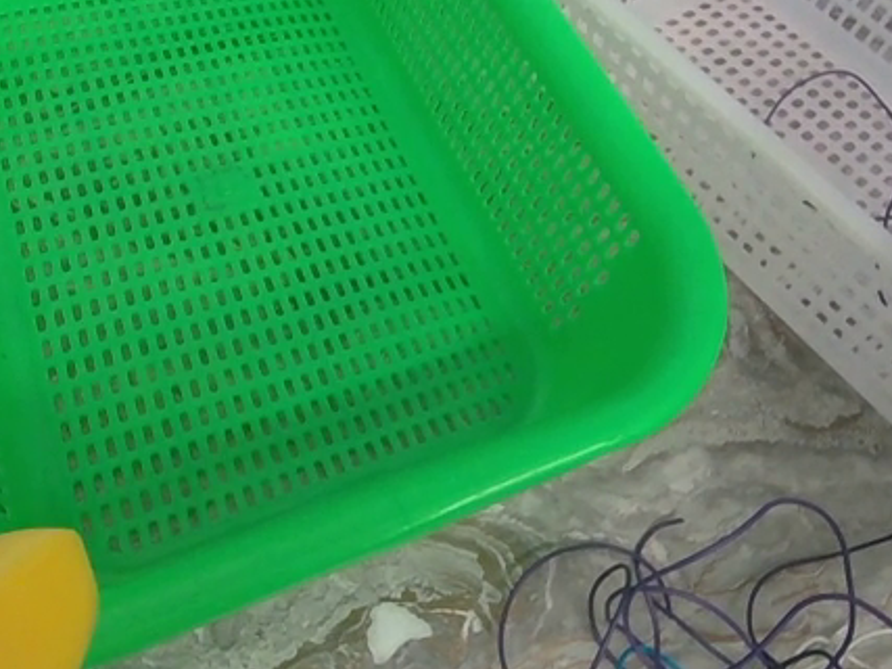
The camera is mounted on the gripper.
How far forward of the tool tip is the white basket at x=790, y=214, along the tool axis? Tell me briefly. About 21.5 cm along the axis.
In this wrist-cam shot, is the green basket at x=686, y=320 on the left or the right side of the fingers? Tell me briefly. My answer: right.
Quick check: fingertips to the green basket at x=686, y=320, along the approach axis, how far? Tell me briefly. 15.7 cm in the pointing direction.
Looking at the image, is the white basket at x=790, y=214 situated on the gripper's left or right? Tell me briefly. From what I can see, right.
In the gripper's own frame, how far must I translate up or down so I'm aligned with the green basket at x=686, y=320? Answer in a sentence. Move 5.4 cm down.
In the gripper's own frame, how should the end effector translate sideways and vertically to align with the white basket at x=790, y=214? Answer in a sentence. Move 10.9 cm right and 4.1 cm down.
